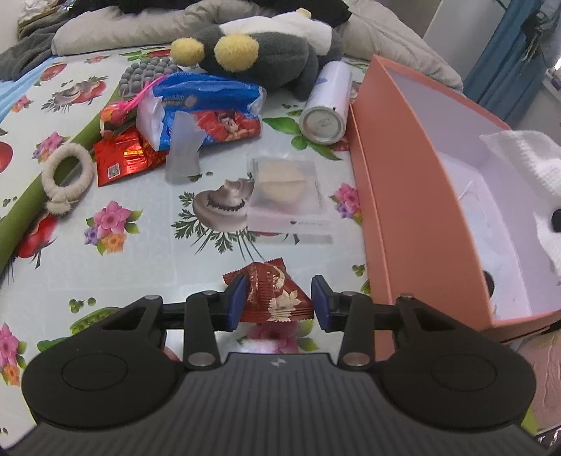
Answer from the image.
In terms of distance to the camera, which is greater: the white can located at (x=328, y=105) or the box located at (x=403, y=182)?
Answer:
white can
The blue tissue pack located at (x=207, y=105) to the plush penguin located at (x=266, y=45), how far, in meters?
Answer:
0.10
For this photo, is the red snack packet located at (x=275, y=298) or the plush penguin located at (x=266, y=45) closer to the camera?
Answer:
red snack packet
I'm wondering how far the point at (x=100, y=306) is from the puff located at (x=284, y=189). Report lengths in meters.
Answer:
0.20
